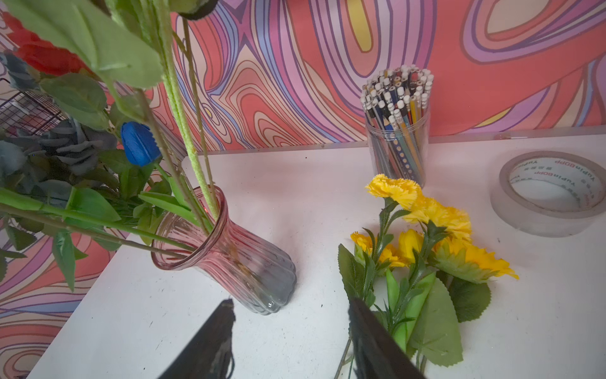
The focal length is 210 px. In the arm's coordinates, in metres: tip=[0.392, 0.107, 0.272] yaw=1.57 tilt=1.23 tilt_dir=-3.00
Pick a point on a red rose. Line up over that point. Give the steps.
Red rose: pixel (51, 59)
Spot straight below the gripper: (366, 366)
Error right in the image ≈ -0.199 m
Error up in the image ≈ 0.188 m
Image right, in the arm's axes = (cos(yaw), sin(yaw)) = (cos(1.57), sin(1.57)) = (0.001, 1.000)
Image up, in the arm's axes = (-sin(yaw), cos(yaw)) = (-1.000, 0.001)
Move = error right × image right + error up × image up = -0.199 × (0.001, 1.000) + 0.188 × (-1.000, 0.001) = (-0.188, -0.199) m
New position = tip + move = (0.392, 0.107) + (-0.188, -0.199) = (0.204, -0.092) m
Length of the move = √((-0.188)² + (-0.199)²) = 0.274 m
Lined up before moving (within 0.02 m)? 0.274 ≥ 0.02, so no
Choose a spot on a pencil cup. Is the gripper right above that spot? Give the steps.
Pencil cup: pixel (398, 146)
Spot straight below the gripper: (366, 366)
Error right in the image ≈ 0.111 m
Error up in the image ≈ 0.224 m
Image right, in the arm's axes = (cos(yaw), sin(yaw)) = (cos(1.57), sin(1.57)) = (0.001, 1.000)
Image up, in the arm's axes = (-sin(yaw), cos(yaw)) = (-1.000, 0.001)
Move = error right × image right + error up × image up = 0.111 × (0.001, 1.000) + 0.224 × (-1.000, 0.001) = (-0.224, 0.111) m
New position = tip + move = (0.392, 0.107) + (-0.224, 0.111) = (0.168, 0.218) m
Length of the move = √((-0.224)² + 0.111²) = 0.250 m
Lined up (within 0.02 m)? 0.250 ≥ 0.02, so no
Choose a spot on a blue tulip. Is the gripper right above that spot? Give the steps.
Blue tulip: pixel (142, 150)
Spot straight below the gripper: (366, 366)
Error right in the image ≈ -0.166 m
Error up in the image ≈ 0.154 m
Image right, in the arm's axes = (cos(yaw), sin(yaw)) = (cos(1.57), sin(1.57)) = (0.001, 1.000)
Image up, in the arm's axes = (-sin(yaw), cos(yaw)) = (-1.000, 0.001)
Move = error right × image right + error up × image up = -0.166 × (0.001, 1.000) + 0.154 × (-1.000, 0.001) = (-0.154, -0.166) m
New position = tip + move = (0.392, 0.107) + (-0.154, -0.166) = (0.238, -0.059) m
Length of the move = √((-0.154)² + (-0.166)²) = 0.226 m
Lined up (within 0.02 m)? 0.226 ≥ 0.02, so no
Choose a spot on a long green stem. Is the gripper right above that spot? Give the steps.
Long green stem: pixel (55, 223)
Spot straight below the gripper: (366, 366)
Error right in the image ≈ -0.246 m
Error up in the image ≈ 0.089 m
Image right, in the arm's axes = (cos(yaw), sin(yaw)) = (cos(1.57), sin(1.57)) = (0.001, 1.000)
Image up, in the arm's axes = (-sin(yaw), cos(yaw)) = (-1.000, 0.001)
Move = error right × image right + error up × image up = -0.246 × (0.001, 1.000) + 0.089 × (-1.000, 0.001) = (-0.089, -0.246) m
New position = tip + move = (0.392, 0.107) + (-0.089, -0.246) = (0.303, -0.139) m
Length of the move = √((-0.089)² + (-0.246)²) = 0.262 m
Lined up (within 0.02 m)? 0.262 ≥ 0.02, so no
